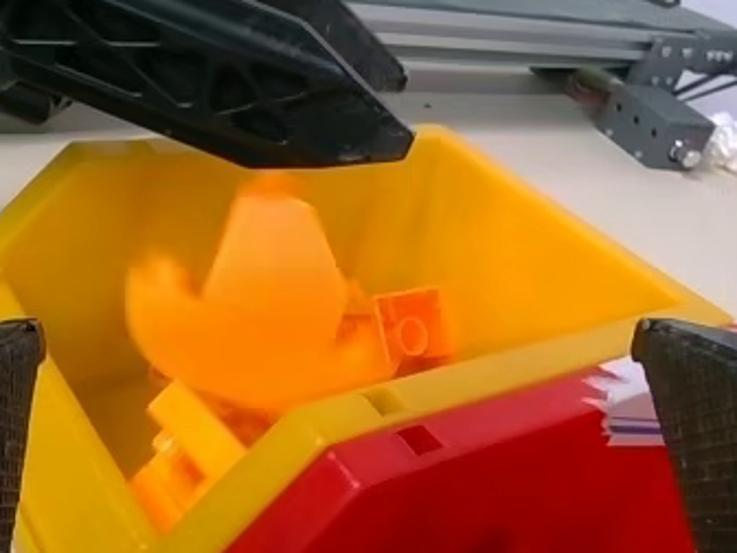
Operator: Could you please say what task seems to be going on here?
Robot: Putting orange objects into a bin
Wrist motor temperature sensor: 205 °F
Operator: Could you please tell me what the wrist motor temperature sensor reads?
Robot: The wrist motor temperature sensor reads 205 °F.
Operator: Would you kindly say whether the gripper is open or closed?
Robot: Open
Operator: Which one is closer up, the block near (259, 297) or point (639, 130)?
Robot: It looks like the block near (259, 297) is nearer.
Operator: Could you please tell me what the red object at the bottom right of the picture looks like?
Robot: A red plastic bin
